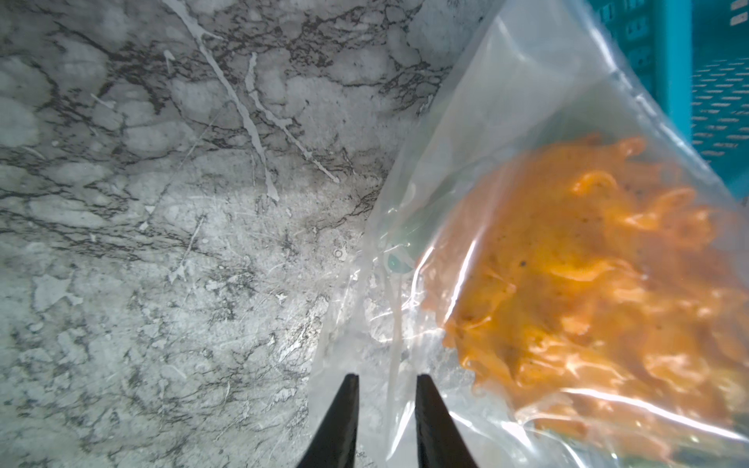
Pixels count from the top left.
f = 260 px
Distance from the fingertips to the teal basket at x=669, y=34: 15 cm.
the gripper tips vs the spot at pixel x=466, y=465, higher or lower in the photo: Higher.
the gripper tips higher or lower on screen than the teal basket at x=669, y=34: Lower.
